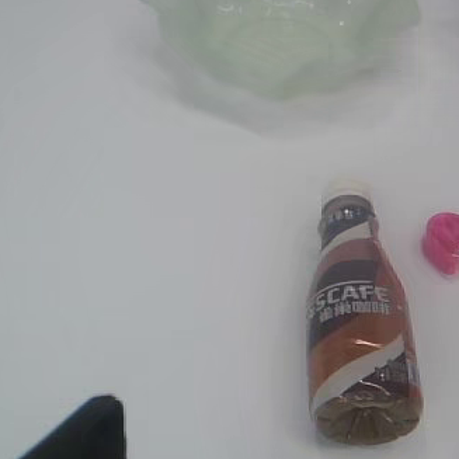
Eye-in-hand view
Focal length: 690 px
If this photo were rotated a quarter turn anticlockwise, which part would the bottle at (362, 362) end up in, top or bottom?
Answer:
Top.
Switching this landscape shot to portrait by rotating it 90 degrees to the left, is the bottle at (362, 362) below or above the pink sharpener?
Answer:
Below.
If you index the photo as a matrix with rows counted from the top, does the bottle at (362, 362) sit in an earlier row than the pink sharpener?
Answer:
No.
